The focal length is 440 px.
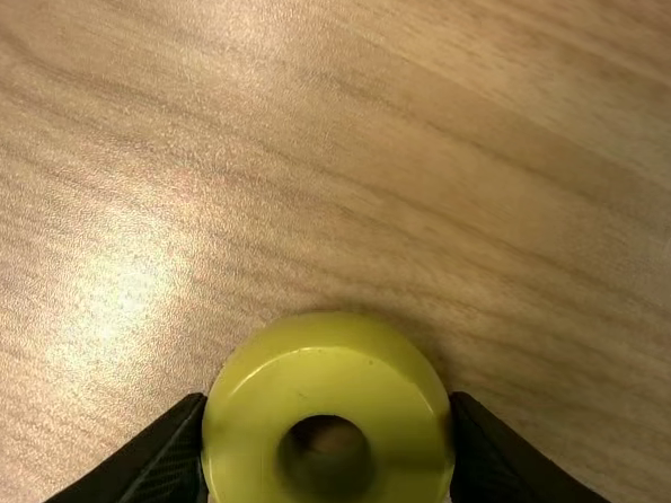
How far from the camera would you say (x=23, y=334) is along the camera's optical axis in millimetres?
95

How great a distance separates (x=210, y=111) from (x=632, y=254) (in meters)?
0.093

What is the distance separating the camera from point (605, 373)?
0.093 meters

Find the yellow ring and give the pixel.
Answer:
(328, 377)

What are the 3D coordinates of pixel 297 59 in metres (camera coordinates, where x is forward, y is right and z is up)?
(0.091, -0.008, 0.040)

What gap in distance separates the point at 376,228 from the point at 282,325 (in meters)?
0.028

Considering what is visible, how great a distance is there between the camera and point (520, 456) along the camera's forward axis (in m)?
0.064

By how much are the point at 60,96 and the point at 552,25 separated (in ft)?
0.340

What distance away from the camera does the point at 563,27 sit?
0.294ft

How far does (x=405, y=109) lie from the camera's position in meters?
0.091

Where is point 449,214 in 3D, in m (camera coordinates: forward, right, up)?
(0.092, 0.024, 0.008)

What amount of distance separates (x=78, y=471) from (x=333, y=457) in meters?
0.059

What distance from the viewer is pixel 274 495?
78mm

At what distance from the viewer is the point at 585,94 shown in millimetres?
90

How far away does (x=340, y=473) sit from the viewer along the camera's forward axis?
88 millimetres
